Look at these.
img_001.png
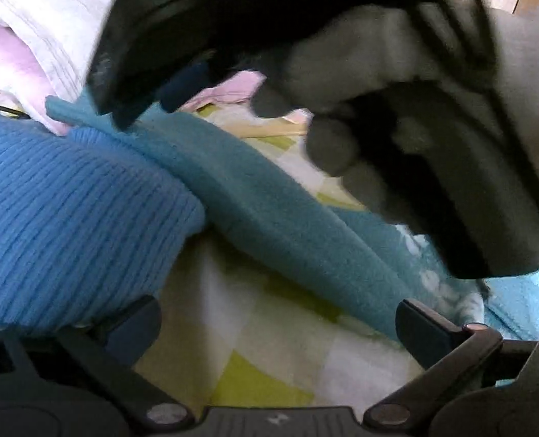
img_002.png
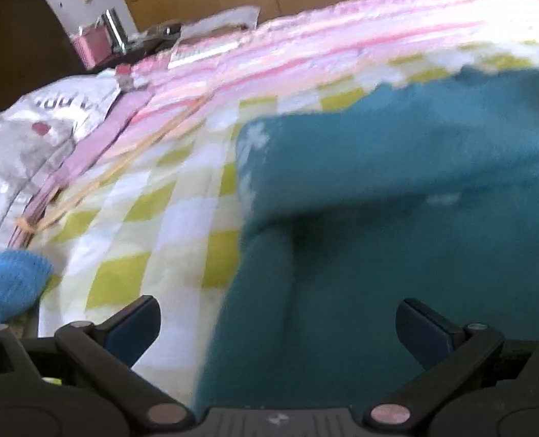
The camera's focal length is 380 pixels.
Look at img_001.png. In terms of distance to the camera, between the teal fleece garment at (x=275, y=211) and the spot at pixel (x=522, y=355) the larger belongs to the teal fleece garment at (x=275, y=211).
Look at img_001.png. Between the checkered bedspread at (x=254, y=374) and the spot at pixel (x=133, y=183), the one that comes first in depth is the spot at pixel (x=133, y=183).
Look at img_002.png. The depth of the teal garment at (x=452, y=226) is 0.212 meters.
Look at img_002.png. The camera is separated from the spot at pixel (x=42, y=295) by 0.296 meters.
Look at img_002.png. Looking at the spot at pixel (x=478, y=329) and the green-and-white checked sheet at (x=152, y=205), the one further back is the green-and-white checked sheet at (x=152, y=205).
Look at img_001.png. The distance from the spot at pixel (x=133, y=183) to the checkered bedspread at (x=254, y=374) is 0.116 meters.
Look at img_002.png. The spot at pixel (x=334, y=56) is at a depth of 0.611 meters.
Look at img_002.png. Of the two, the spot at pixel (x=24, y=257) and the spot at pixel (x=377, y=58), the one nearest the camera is the spot at pixel (x=24, y=257).
